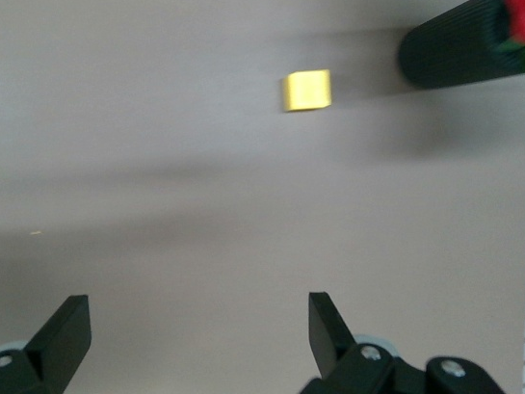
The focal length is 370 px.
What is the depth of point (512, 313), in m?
0.601
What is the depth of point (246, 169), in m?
0.570
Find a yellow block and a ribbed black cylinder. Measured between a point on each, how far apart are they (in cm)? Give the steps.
Yellow block: pixel (305, 88), depth ≈ 51.1 cm
Ribbed black cylinder: pixel (449, 51), depth ≈ 44.0 cm
Offset in the image plane ≈ 15.9 cm
Depth offset = 51.1 - 44.0 = 7.1 cm
Straight-line distance = √(offset in the image plane² + depth offset²) = √(15.9² + 7.1²) = 17.4 cm
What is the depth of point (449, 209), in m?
0.582
